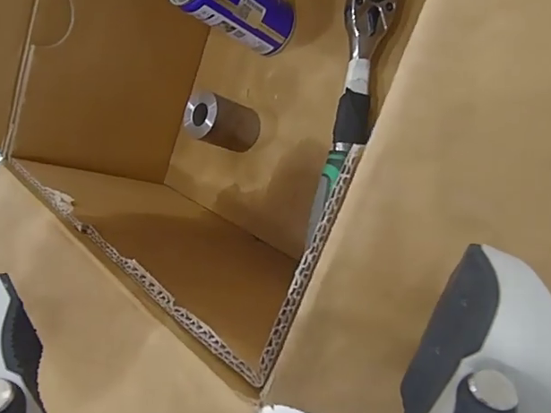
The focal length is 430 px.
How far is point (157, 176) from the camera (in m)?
0.445
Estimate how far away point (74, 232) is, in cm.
24.7
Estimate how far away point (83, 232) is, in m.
0.252
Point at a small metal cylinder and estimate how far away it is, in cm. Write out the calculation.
Position in the image: (212, 119)
Endpoints: (186, 109), (258, 133)
Apparent span = sqrt((258 - 186)^2 + (133 - 109)^2) = 76 px
Actual span ≈ 6.2 cm
Depth = focal length * actual span / apparent span = 430 * 6.2 / 76 = 35.1 cm
